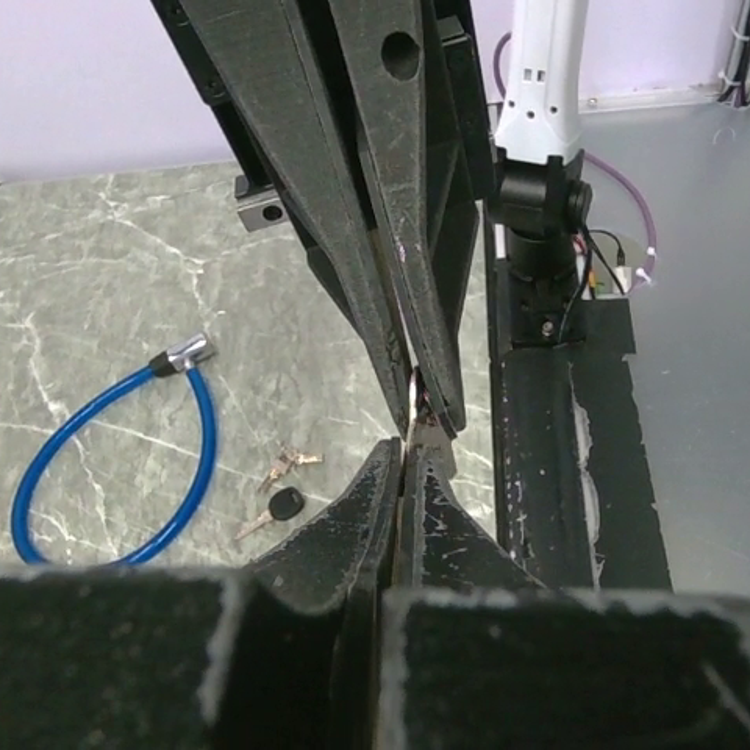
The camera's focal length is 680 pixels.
<question>how much left or right till im lined up with the key at <289, 500>
A. 12 cm to the left B. 12 cm to the right</question>
<answer>A</answer>
<question>Looking down the gripper's axis, how far ahead of the tips is the key at <289, 500>?
A. 40 cm B. 79 cm C. 20 cm</question>
<answer>C</answer>
